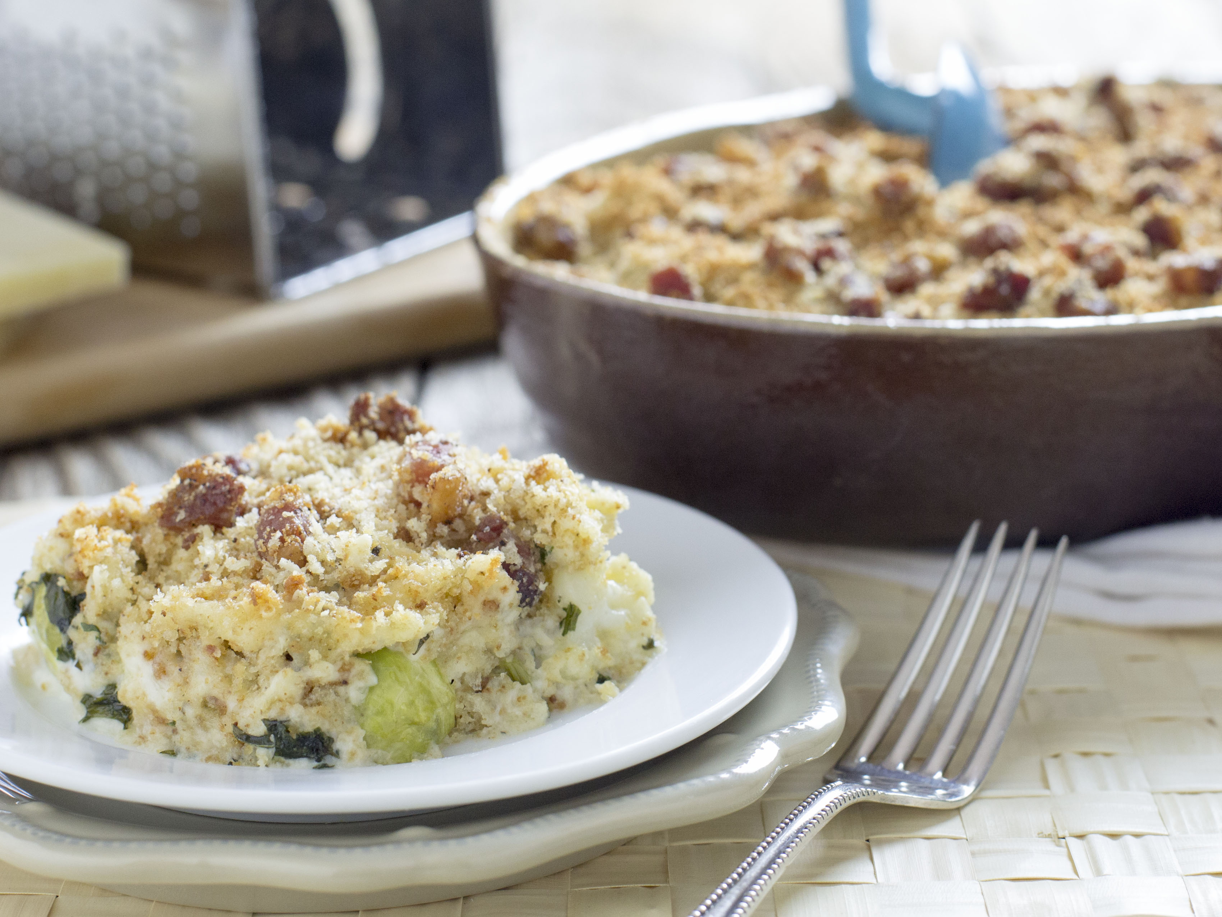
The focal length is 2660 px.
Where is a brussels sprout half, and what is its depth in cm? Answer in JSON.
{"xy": [407, 706], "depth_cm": 49.2}
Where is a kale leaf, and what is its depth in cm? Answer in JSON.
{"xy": [292, 743], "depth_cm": 49.0}
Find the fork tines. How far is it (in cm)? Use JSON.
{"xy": [945, 669], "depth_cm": 54.8}
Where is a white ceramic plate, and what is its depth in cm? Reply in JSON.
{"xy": [47, 739], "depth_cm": 49.4}
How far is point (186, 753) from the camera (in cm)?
49.4
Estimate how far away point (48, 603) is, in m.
0.518
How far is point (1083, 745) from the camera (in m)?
0.543
